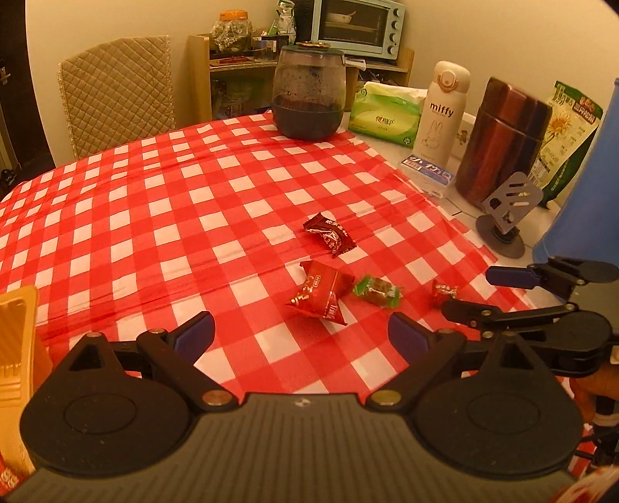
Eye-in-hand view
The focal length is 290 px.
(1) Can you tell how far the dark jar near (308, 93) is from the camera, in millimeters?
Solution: Looks like 414 mm.
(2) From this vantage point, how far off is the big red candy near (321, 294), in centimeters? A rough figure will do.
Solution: Approximately 22 cm.
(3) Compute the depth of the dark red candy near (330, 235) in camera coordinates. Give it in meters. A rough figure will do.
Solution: Roughly 0.29 m from the viewpoint.
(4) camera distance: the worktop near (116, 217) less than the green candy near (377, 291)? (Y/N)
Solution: N
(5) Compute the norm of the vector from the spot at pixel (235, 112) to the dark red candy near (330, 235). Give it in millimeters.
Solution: My estimate is 1132 mm.
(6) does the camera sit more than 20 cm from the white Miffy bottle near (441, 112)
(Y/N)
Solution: Y
